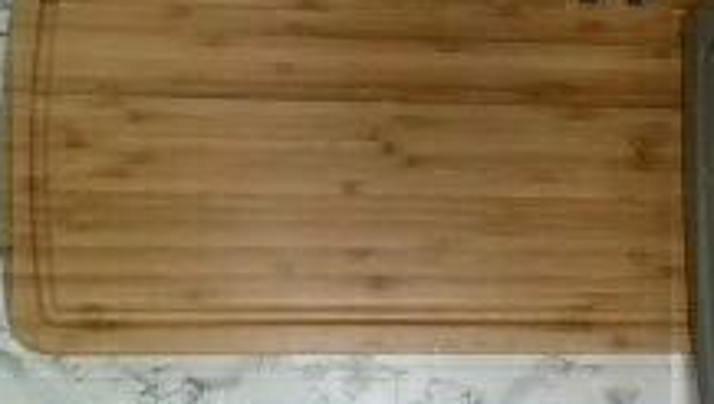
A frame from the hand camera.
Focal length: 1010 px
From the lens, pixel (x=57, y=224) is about 547 mm away.
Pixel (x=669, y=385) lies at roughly 552 mm from the camera.
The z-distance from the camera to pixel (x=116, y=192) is 550 mm.
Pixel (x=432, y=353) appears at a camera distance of 545 mm.
